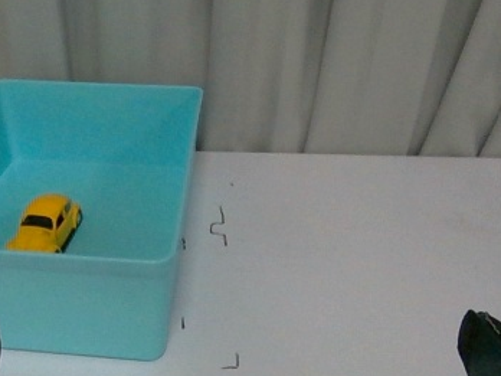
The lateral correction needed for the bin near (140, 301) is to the left.
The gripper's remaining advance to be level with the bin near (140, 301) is 214 mm.
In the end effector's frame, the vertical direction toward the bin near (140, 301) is down.
